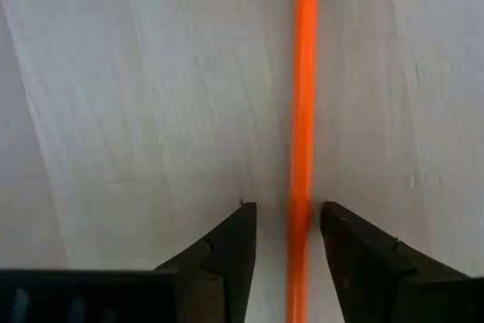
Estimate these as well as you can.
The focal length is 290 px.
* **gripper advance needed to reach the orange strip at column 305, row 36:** 10 millimeters
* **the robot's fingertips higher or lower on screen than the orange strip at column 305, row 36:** lower
